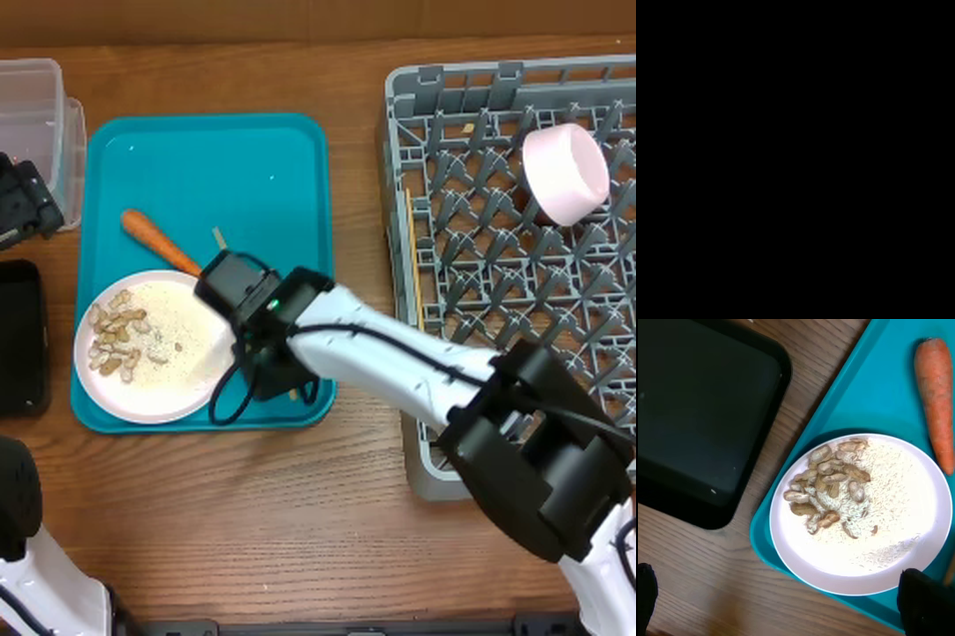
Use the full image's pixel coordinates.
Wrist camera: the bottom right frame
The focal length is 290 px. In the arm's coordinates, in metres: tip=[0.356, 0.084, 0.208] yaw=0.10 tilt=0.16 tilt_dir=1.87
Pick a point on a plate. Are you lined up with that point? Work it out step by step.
Plate: pixel (892, 549)
Where the gripper would land: (783, 449)
Error right in the picture ≈ 0.124 m
Error up in the picture ≈ -0.108 m
Picture right, in the arm's axes = (cos(yaw), sin(yaw)) = (cos(0.10), sin(0.10)) = (0.995, 0.100)
Picture up, in the arm's axes = (-sin(yaw), cos(yaw)) = (-0.100, 0.995)
Move = error right × picture right + error up × picture up = 0.124 × (0.995, 0.100) + (-0.108) × (-0.100, 0.995) = (0.134, -0.095) m
Goal = tip + move = (0.356, 0.084) + (0.134, -0.095) = (0.490, -0.011) m
Length of the move = √(0.134² + (-0.095)²) = 0.164 m
Lined up (within 0.02 m)? 0.164 ≥ 0.02, so no
